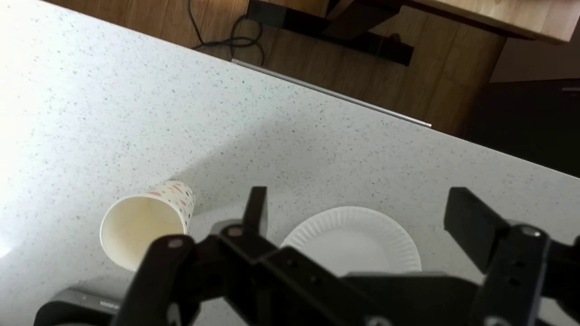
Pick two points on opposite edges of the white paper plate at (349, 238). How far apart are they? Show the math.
Actual span ≈ 18.4 cm
Edges: (282, 244), (410, 237)
Span in pixels = √((410 − 282)² + (244 − 237)²) = 128 px
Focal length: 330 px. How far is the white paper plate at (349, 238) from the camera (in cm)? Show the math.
Depth = focal length × actual span / span in pixels = 330 × 18.4 / 128 = 47.4 cm
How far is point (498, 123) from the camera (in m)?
1.190
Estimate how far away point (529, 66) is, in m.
1.129
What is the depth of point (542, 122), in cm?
98.1
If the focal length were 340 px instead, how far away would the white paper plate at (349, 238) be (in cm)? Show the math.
Depth = focal length × actual span / span in pixels = 340 × 18.4 / 128 = 48.9 cm
